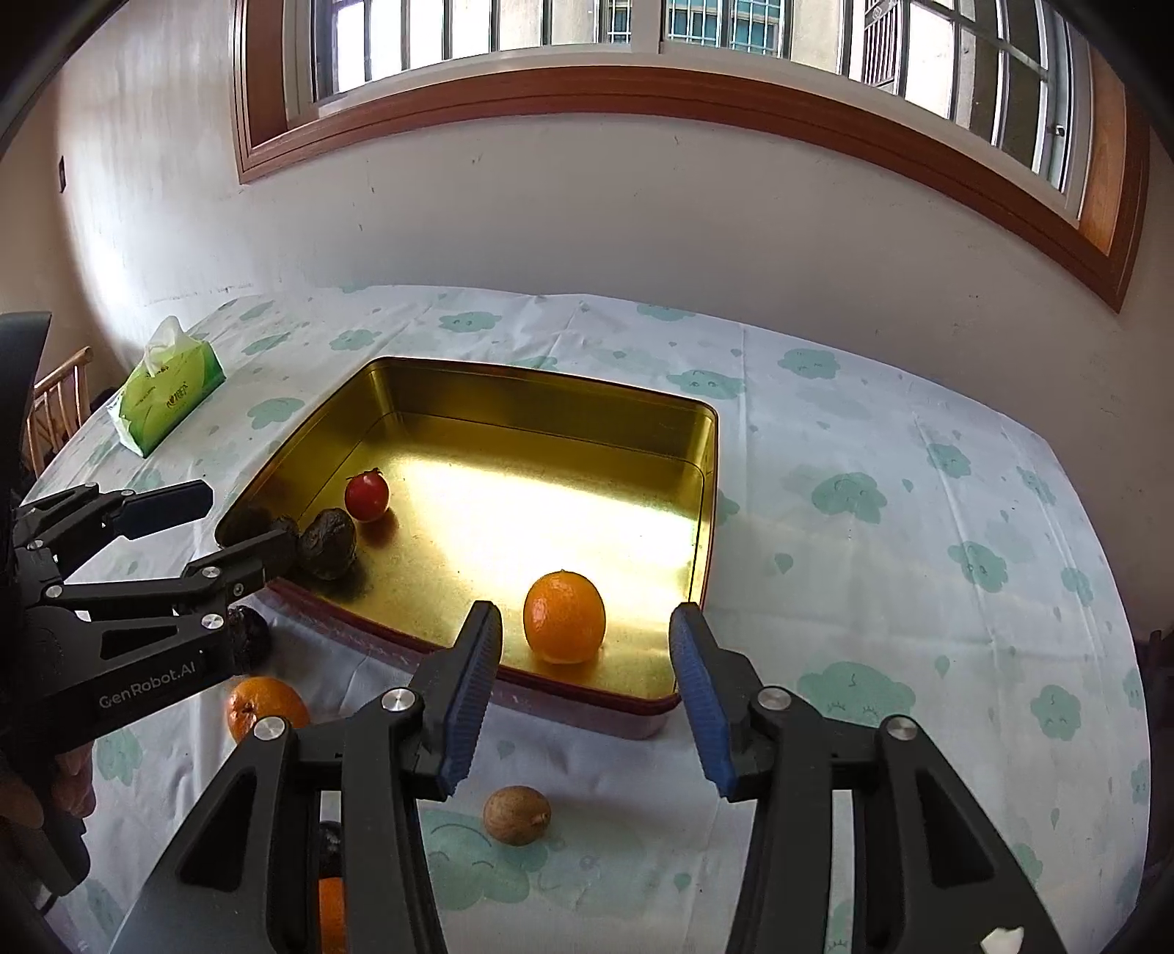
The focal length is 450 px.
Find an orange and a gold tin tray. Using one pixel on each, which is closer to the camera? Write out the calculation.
Orange: pixel (564, 621), depth ~ 17.9 cm
Gold tin tray: pixel (519, 475), depth ~ 27.7 cm
Comparison: 17.9 < 27.7
Closer: orange
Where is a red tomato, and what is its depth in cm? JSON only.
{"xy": [365, 498], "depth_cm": 23.5}
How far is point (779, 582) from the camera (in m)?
0.227
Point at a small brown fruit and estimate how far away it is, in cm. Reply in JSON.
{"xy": [515, 816], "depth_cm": 13.1}
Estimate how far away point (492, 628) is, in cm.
10.7
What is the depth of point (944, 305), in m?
0.413
